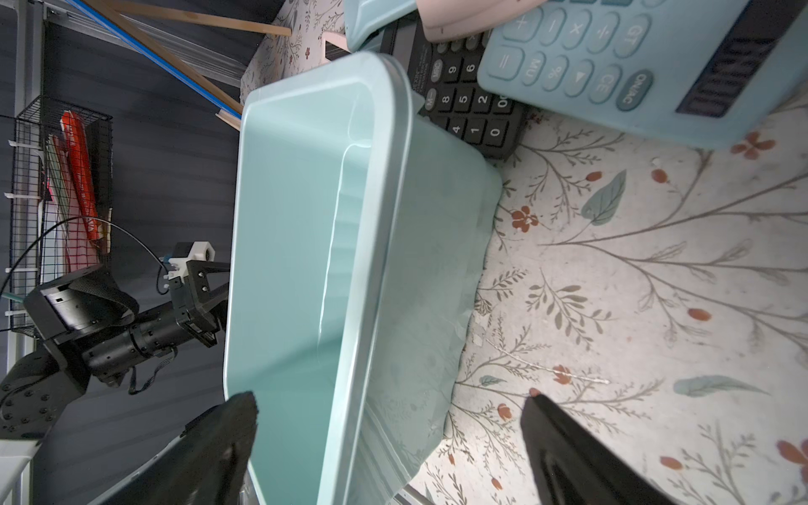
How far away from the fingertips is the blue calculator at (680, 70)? 19.1 cm.
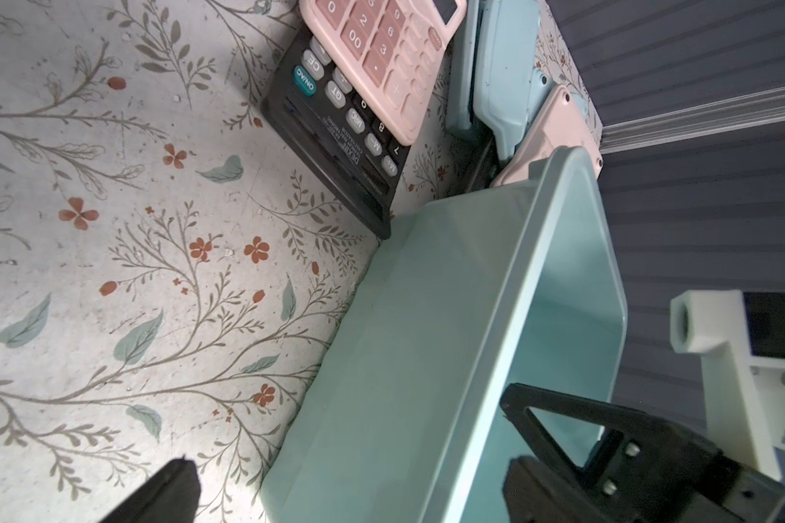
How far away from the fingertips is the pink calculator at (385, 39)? 25.6 cm.
